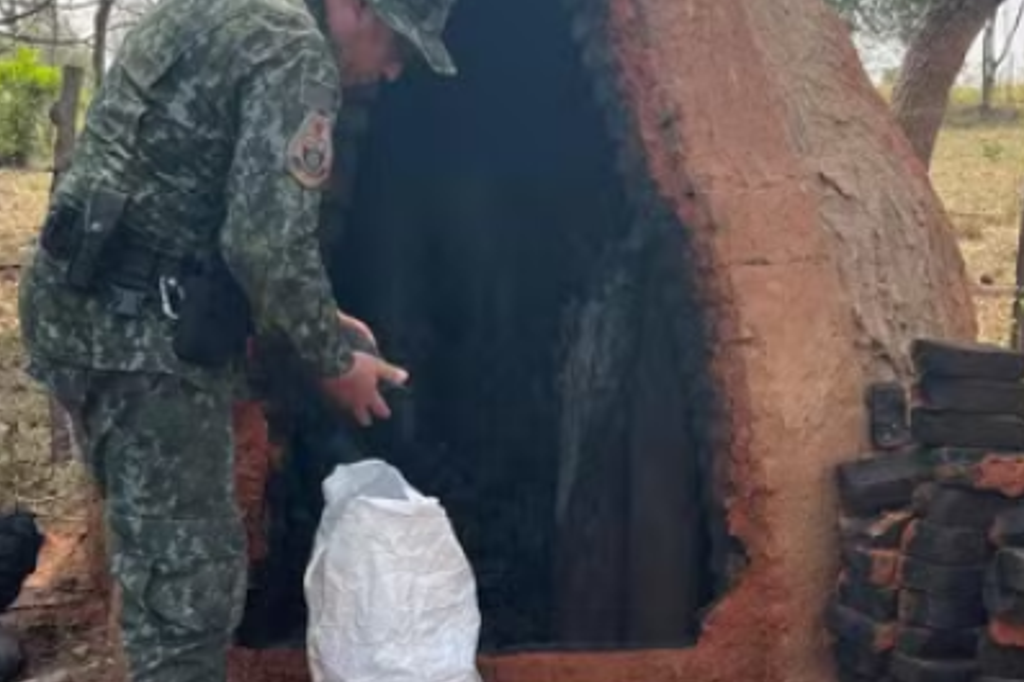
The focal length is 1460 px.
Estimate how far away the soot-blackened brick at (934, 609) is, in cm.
386.5
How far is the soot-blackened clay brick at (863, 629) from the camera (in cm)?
408.2
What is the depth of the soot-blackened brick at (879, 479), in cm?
406.2
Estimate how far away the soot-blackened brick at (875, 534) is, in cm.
399.4
